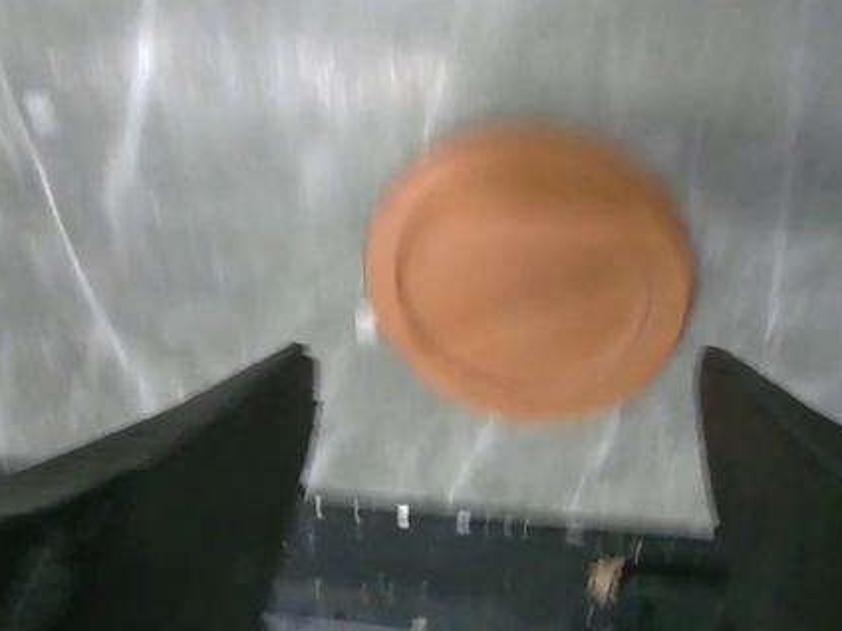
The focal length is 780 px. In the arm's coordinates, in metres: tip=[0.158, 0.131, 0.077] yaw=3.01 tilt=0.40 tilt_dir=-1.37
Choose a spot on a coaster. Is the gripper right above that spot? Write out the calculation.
Coaster: at (529, 270)
Where the gripper would land: (548, 219)
Gap right in the image ≈ -0.005 m
Gap up in the image ≈ -0.016 m
Image right, in the arm's axes = (cos(yaw), sin(yaw)) = (cos(3.01), sin(3.01)) = (-0.991, 0.131)
Image up, in the arm's axes = (-sin(yaw), cos(yaw)) = (-0.131, -0.991)
Move = gap right × image right + gap up × image up = -0.005 × (-0.991, 0.131) + (-0.016) × (-0.131, -0.991) = (0.007, 0.015) m
Target = tip + move = (0.158, 0.131) + (0.007, 0.015) = (0.165, 0.146) m
Length of the move = √(0.007² + 0.015²) = 0.017 m
Lined up (within 0.02 m)? 0.017 < 0.02, so yes
